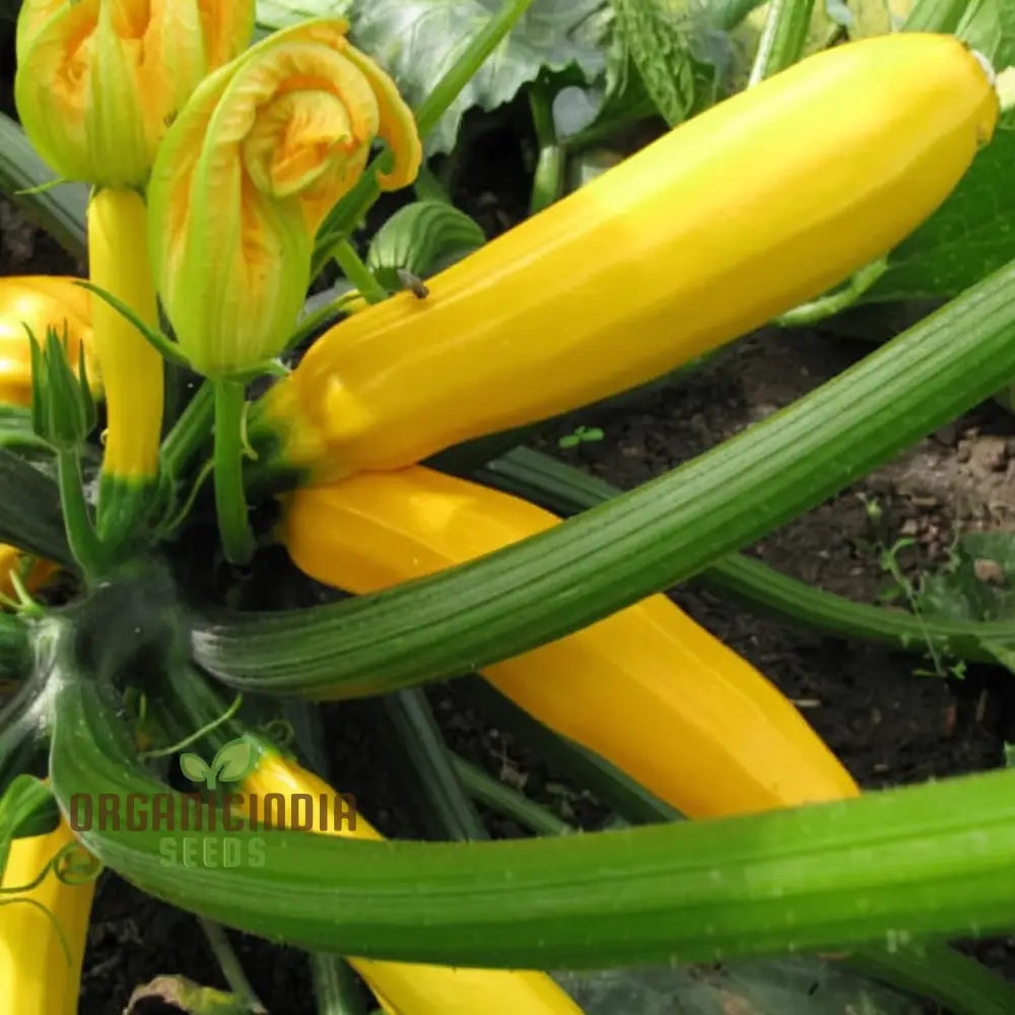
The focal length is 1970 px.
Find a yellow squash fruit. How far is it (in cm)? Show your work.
Pixel: (649, 262)
Edges: (278, 455), (989, 79)
Apparent span = sqrt((989 - 278)^2 + (455 - 79)^2) = 804 px
Real span: about 21.4 cm
Depth = focal length * real span / apparent span = 1970 * 21.4 / 804 = 52.4 cm
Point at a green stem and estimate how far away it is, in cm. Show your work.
Pixel: (756, 573)
Edges: (488, 468), (992, 659)
Apparent span = sqrt((992 - 488)^2 + (659 - 468)^2) = 539 px
Real span: about 17.4 cm
Depth = focal length * real span / apparent span = 1970 * 17.4 / 539 = 63.6 cm
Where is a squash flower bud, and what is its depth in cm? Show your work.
Pixel: (264, 187)
Edges: (185, 354), (346, 25)
Apparent span = sqrt((346 - 185)^2 + (354 - 25)^2) = 366 px
Real span: about 8.3 cm
Depth = focal length * real span / apparent span = 1970 * 8.3 / 366 = 44.7 cm
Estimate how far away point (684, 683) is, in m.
0.53
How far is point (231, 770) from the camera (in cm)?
51.8
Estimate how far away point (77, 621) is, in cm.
53.5
